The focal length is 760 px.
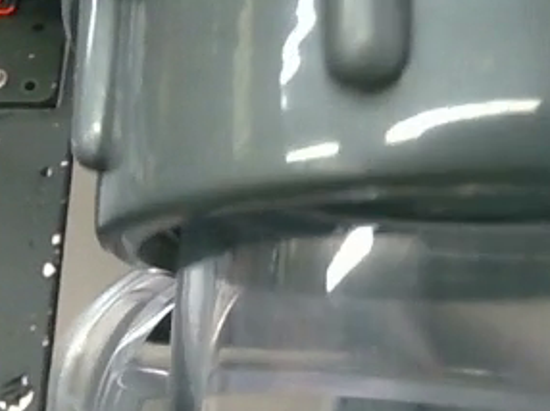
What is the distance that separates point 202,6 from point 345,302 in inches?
0.88

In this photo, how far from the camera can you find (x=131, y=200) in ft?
0.179

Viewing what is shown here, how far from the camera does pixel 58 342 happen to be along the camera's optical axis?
14.83 inches

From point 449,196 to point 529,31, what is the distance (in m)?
0.010

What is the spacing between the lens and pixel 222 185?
48mm

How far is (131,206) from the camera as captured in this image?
0.055 metres

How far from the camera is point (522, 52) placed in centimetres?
4.1

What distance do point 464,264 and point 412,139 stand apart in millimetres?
12

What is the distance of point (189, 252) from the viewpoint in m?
0.060

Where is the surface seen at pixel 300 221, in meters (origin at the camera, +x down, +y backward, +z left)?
(0.001, -0.052, -0.002)

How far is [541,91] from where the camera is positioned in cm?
4.1

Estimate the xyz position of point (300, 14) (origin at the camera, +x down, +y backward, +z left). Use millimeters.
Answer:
(-11, -45, -1)

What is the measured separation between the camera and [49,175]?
41.0cm

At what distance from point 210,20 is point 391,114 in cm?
1.4

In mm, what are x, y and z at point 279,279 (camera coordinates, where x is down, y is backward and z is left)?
(5, -56, 0)

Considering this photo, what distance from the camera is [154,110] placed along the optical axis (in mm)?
53
